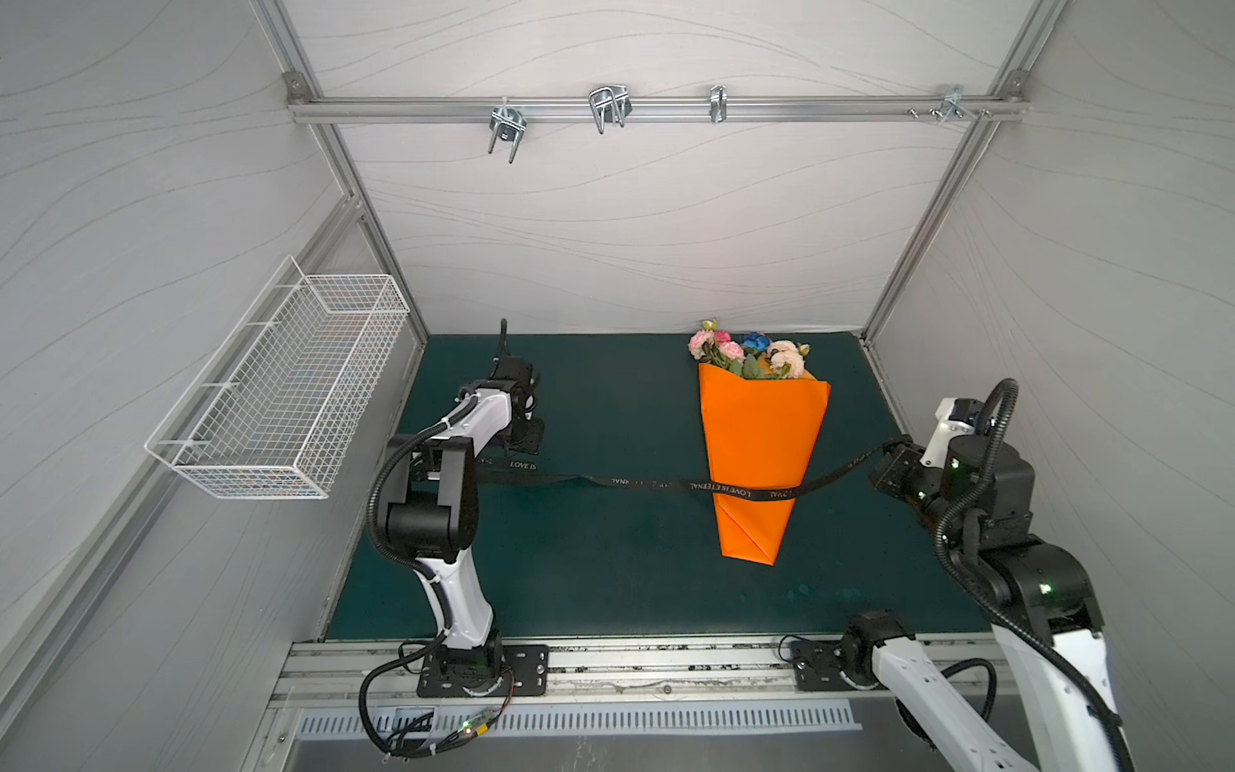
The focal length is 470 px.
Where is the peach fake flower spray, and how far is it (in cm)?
(785, 359), 112.2 cm
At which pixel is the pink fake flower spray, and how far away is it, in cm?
(700, 343), 116.9 cm
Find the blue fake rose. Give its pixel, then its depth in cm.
(760, 342), 117.0 cm
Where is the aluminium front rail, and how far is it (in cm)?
(311, 671), 76.4 cm
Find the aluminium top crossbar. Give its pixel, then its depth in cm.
(303, 110), 78.8 cm
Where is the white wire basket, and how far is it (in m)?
(279, 410), 0.696 m
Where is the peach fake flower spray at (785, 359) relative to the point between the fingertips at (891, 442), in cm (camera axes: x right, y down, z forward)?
-0.1, -13.6, 45.7
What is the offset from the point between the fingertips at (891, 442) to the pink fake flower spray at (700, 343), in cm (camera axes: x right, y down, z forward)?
-19.6, -17.7, 50.4
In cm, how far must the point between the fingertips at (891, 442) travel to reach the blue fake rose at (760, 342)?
53.8
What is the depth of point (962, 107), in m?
0.767
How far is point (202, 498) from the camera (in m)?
0.583
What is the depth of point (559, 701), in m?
0.731
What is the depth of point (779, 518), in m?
0.901
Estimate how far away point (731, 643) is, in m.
0.789
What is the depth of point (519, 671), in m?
0.747
